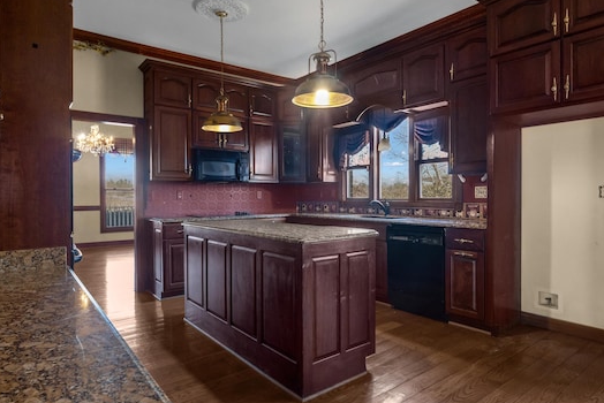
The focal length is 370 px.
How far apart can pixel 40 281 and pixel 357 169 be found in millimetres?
4444

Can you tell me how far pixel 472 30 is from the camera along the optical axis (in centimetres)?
351

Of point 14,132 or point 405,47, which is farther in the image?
point 405,47

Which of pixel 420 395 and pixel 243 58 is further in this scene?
pixel 243 58

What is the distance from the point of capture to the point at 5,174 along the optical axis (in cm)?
162

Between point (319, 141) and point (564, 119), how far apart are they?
2.98 m

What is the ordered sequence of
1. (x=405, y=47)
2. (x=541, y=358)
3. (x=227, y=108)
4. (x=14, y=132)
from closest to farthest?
(x=14, y=132) < (x=541, y=358) < (x=405, y=47) < (x=227, y=108)

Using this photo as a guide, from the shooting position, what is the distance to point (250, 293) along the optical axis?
2.58 meters

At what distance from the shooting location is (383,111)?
14.1 ft

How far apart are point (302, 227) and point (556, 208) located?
2313 millimetres

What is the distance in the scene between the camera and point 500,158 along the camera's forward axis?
10.9 ft

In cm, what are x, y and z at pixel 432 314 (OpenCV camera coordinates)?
(126, 110, 363)

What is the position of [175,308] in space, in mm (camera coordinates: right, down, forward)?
(-1349, 1137, 3941)

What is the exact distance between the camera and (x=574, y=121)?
3.21 m

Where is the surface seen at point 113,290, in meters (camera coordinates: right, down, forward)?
(-2.36, 1.12, 4.61)

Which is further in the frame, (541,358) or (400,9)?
(400,9)

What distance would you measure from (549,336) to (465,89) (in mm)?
2306

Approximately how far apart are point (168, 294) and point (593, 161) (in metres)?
4.30

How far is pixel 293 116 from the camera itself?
546 cm

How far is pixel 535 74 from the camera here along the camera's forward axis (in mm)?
2956

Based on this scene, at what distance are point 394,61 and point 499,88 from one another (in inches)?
54.4

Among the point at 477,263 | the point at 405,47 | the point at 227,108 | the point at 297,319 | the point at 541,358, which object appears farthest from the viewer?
the point at 227,108

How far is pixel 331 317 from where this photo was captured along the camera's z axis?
2.30 meters
